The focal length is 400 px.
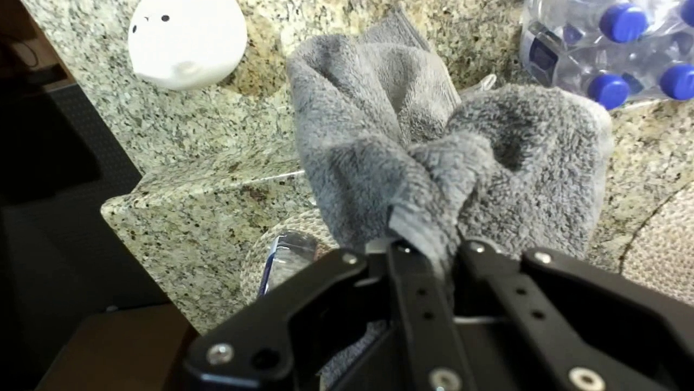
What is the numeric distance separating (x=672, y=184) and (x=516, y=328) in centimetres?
54.5

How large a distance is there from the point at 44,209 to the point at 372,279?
89.79 inches

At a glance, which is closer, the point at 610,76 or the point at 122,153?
the point at 610,76

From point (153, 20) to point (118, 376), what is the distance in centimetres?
196.2

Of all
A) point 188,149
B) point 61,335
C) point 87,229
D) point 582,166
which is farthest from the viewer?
point 61,335

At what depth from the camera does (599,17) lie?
36.4 centimetres

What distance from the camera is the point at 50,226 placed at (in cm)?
194.7

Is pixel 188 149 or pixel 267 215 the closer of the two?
pixel 267 215

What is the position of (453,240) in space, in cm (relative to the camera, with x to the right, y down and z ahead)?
(3.5, 1.5, 13.5)

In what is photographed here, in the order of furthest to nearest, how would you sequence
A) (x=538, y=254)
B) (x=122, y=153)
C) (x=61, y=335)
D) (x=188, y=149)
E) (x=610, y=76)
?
(x=61, y=335), (x=122, y=153), (x=188, y=149), (x=610, y=76), (x=538, y=254)

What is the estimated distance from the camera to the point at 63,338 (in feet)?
8.198

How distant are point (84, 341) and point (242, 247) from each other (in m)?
2.053

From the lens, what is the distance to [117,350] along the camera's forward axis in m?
1.976

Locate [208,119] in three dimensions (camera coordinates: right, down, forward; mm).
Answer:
(-214, -117, 603)

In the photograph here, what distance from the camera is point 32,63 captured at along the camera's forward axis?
4.788 feet

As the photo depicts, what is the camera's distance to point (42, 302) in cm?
230.1

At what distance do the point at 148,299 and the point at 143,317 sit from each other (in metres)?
0.128

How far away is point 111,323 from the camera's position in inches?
84.83

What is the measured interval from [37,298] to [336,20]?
2.645 metres

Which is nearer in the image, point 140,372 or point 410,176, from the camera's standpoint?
point 410,176

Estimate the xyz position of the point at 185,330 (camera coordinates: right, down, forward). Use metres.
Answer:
(-0.807, 0.660, 1.960)

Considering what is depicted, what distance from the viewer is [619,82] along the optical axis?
0.365 metres

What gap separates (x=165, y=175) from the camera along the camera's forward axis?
24.41 inches
